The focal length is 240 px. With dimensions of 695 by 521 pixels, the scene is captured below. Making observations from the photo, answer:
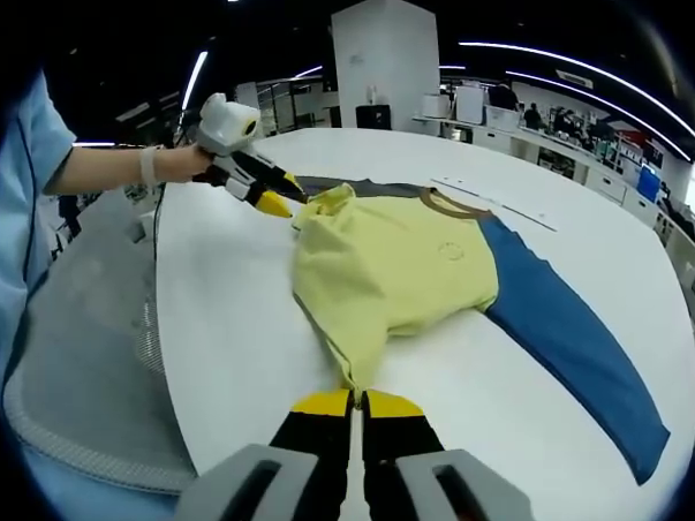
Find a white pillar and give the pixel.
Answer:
[386, 61]

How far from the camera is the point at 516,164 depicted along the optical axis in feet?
2.060

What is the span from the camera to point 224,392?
0.165 metres

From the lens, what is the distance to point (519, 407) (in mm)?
121

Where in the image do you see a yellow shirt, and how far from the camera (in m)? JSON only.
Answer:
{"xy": [398, 263], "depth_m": 0.258}

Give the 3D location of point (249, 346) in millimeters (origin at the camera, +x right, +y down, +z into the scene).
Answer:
(-91, 78, 202)

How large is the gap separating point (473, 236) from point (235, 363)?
0.317 m

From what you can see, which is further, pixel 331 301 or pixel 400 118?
pixel 400 118

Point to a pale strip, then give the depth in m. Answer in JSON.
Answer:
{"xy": [490, 202], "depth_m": 0.394}

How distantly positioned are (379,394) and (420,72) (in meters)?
3.419

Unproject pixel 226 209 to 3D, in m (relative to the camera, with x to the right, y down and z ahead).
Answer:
(-0.269, -0.117, 0.486)

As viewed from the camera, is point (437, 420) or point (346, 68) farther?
point (346, 68)

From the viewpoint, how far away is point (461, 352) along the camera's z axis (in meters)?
0.170

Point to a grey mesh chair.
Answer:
[87,349]

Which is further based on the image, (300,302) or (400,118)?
(400,118)

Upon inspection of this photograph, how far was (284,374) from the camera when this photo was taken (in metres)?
0.177

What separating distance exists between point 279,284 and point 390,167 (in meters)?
0.447

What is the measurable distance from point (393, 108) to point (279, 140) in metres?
1.746

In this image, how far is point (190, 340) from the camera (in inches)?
8.31

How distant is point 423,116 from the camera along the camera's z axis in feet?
7.522

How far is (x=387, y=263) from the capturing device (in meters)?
0.258
